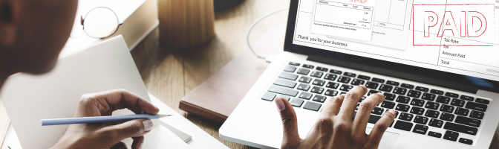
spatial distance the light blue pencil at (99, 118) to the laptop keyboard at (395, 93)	0.383 meters
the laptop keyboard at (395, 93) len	0.279 meters
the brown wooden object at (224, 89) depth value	0.700 meters
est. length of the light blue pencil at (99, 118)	0.144 meters
